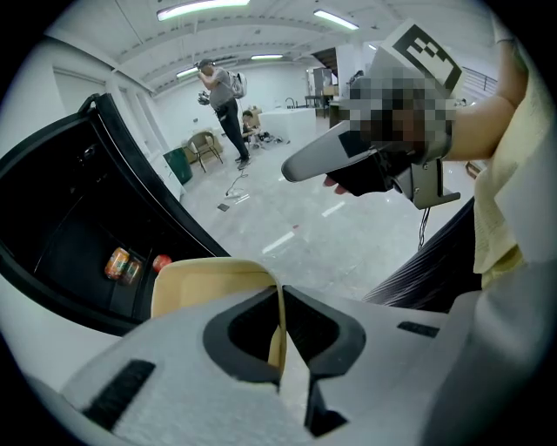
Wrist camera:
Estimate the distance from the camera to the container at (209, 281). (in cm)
About 12.5 centimeters
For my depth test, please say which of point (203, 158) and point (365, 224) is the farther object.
Point (203, 158)
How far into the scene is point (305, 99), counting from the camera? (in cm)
About 368.7 centimeters
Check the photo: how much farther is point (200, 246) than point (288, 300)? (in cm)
About 39.7 centimeters
